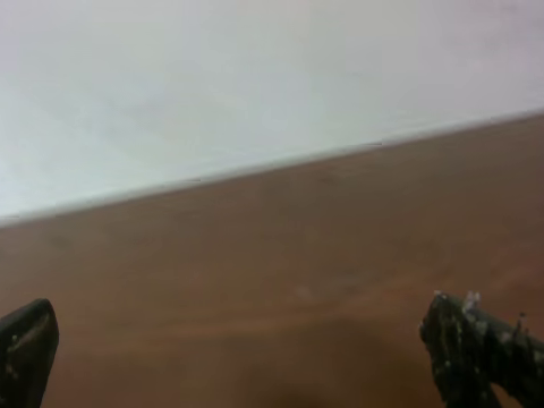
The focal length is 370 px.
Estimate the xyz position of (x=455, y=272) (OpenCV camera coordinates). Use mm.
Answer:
(166, 63, 354)

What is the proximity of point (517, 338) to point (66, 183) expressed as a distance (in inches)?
26.22

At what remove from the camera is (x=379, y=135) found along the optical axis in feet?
2.005

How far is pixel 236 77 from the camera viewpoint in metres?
0.550

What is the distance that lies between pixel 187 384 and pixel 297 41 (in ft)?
1.525

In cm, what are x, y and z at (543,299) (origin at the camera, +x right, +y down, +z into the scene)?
(21.4, 7.6, 31.4)

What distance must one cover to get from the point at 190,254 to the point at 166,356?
147 mm

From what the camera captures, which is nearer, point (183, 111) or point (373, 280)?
point (373, 280)

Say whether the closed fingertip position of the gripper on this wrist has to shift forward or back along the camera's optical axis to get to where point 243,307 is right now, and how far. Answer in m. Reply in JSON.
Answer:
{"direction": "forward", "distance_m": 0.258}

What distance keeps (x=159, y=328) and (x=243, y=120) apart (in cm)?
34.9

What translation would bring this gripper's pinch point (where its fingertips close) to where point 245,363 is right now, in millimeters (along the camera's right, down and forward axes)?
(-12, 96, 205)

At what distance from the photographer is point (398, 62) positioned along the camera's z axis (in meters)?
0.563

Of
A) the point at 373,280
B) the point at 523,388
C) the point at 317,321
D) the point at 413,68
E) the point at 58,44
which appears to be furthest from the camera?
the point at 413,68

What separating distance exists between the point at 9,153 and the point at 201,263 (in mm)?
413

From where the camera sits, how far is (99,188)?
2.003ft

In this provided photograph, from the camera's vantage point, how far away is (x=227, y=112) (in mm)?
571

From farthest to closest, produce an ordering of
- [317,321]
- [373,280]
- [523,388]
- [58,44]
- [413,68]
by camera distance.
[413,68] > [58,44] > [373,280] > [317,321] > [523,388]

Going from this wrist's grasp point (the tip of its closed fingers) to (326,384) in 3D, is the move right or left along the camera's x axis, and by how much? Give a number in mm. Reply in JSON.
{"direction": "right", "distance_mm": 50}

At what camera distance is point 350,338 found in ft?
1.008

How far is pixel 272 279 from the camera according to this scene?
1.254ft

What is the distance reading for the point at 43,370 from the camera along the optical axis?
0.287 feet

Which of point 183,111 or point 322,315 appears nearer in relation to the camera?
point 322,315

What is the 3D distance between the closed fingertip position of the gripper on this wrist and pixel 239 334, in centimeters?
24.6

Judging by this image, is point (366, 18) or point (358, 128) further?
point (358, 128)

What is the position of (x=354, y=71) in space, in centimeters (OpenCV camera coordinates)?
(12.1, -19.7, 56.3)

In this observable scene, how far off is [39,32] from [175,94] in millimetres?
211

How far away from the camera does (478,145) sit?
0.564 meters
